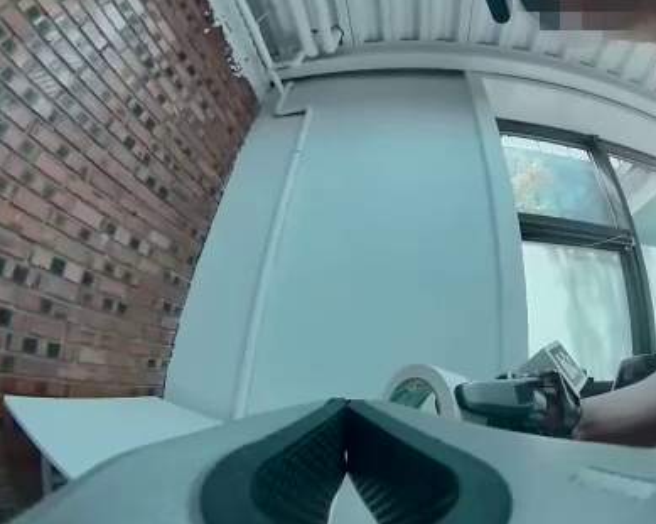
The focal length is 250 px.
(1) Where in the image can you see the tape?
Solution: 425,388
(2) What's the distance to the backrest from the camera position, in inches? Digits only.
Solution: Can't see any backrest.
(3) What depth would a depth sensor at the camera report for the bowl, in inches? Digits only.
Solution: Not in frame.
